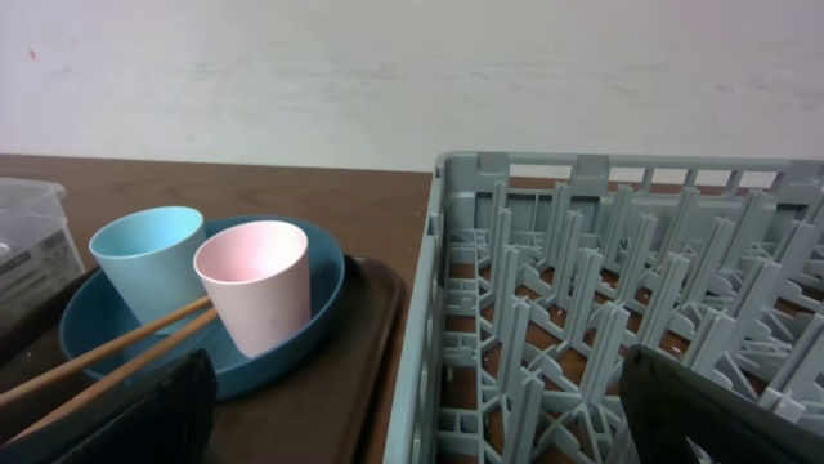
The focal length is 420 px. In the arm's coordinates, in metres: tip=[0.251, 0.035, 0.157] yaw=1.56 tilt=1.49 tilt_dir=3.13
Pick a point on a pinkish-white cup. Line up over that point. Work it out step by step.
Pinkish-white cup: at (252, 258)
Where the gripper would land: below the picture
Gap right in the picture ≈ -0.120 m
Gap up in the picture ≈ 0.197 m
Picture right, in the arm's axes = (cos(yaw), sin(yaw)) = (cos(1.56), sin(1.56)) = (0.011, 1.000)
Picture up, in the arm's axes = (-sin(yaw), cos(yaw)) = (-1.000, 0.011)
Move = gap right × picture right + gap up × picture up = -0.120 × (0.011, 1.000) + 0.197 × (-1.000, 0.011) = (-0.198, -0.118) m
Target = tip + move = (0.251, 0.035) + (-0.198, -0.118) = (0.053, -0.083) m
Length of the move = √((-0.198)² + (-0.118)²) = 0.230 m
Lined up before the move (within 0.02 m)? 0.230 ≥ 0.02, so no
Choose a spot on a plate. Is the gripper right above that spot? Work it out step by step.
Plate: at (98, 317)
Where the gripper would land: below the picture
Gap right in the picture ≈ -0.237 m
Gap up in the picture ≈ 0.172 m
Picture right, in the arm's axes = (cos(yaw), sin(yaw)) = (cos(1.56), sin(1.56)) = (0.011, 1.000)
Picture up, in the arm's axes = (-sin(yaw), cos(yaw)) = (-1.000, 0.011)
Move = gap right × picture right + gap up × picture up = -0.237 × (0.011, 1.000) + 0.172 × (-1.000, 0.011) = (-0.175, -0.235) m
Target = tip + move = (0.251, 0.035) + (-0.175, -0.235) = (0.076, -0.200) m
Length of the move = √((-0.175)² + (-0.235)²) = 0.293 m
Lined up (within 0.02 m)? 0.293 ≥ 0.02, so no
